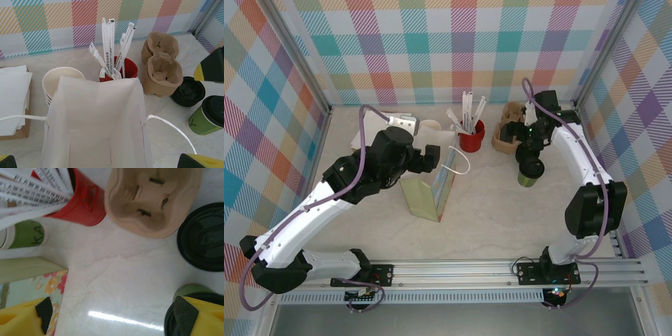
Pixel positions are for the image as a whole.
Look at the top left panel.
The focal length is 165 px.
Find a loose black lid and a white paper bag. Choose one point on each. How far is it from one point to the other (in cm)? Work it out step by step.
Loose black lid: at (188, 91), depth: about 52.3 cm
White paper bag: at (98, 137), depth: about 46.0 cm
Offset in the image plane: about 31.9 cm
Depth offset = 52.3 - 46.0 = 6.3 cm
Total distance = sqrt(offset in the image plane^2 + depth offset^2) = sqrt(31.9^2 + 6.3^2) = 32.5 cm
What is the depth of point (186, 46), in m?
0.710
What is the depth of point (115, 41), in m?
0.701
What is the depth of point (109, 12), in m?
0.588
